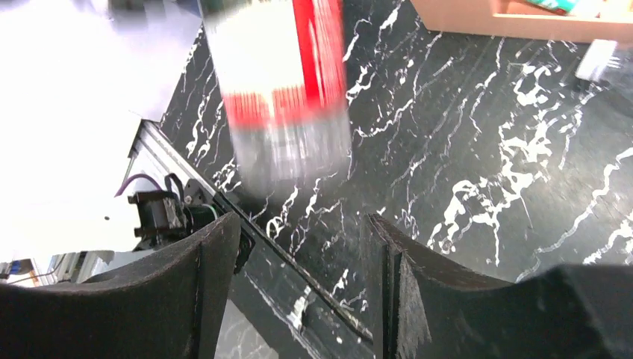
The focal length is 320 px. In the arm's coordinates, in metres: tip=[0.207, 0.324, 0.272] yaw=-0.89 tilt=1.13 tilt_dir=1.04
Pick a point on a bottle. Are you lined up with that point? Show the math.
Bottle: at (605, 66)
Where the gripper would land, going straight down: (441, 222)
Error right in the image: about 0.144 m
Error up in the image: about 0.123 m
Image right, in the arm's axes = (cos(yaw), sin(yaw)) = (cos(-0.89), sin(-0.89)) = (0.629, -0.777)
Image up, in the arm's axes = (-sin(yaw), cos(yaw)) = (0.777, 0.629)
Move = error right * image right + error up * image up = 0.144 * (0.629, -0.777) + 0.123 * (0.777, 0.629) = (0.186, -0.035) m
Target = tip + move = (0.207, 0.324) + (0.186, -0.035) = (0.393, 0.289) m
Length of the move = sqrt(0.186^2 + (-0.035)^2) = 0.189 m
Lined up (within 0.02 m)? 0.189 >= 0.02, so no
